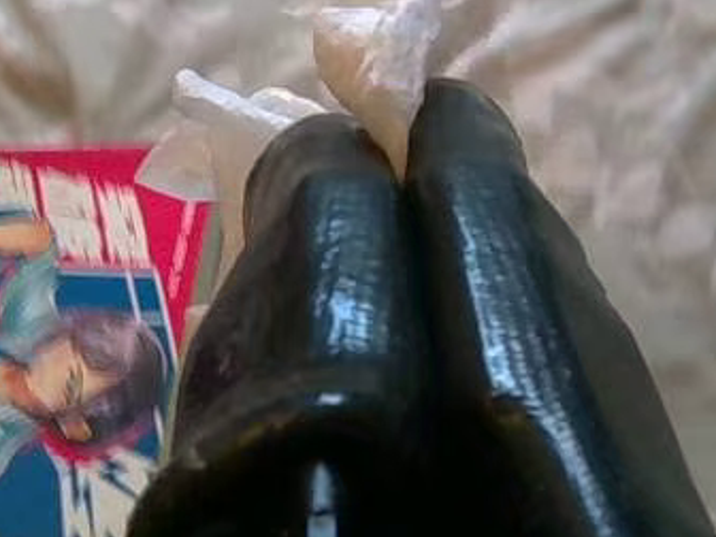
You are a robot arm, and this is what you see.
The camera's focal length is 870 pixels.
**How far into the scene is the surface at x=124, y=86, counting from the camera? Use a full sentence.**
The camera sees the surface at x=124, y=86 at a depth of 356 millimeters.

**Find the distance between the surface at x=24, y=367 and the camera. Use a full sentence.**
The distance from the camera to the surface at x=24, y=367 comes out to 298 millimeters.

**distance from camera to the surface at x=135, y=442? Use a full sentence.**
The distance from the camera to the surface at x=135, y=442 comes out to 279 millimeters.

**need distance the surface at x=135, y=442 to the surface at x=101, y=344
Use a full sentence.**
As the crow flies, the surface at x=135, y=442 to the surface at x=101, y=344 is 39 millimeters.

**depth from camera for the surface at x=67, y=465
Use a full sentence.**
Along the camera's viewing axis, the surface at x=67, y=465 is 281 millimeters out.

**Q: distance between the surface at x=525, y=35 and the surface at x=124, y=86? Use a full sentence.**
From the surface at x=525, y=35 to the surface at x=124, y=86 it is 167 millimeters.

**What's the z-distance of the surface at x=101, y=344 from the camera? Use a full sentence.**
The surface at x=101, y=344 sits 296 millimeters from the camera.

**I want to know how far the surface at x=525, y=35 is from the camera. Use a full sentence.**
The surface at x=525, y=35 has a depth from the camera of 341 millimeters.

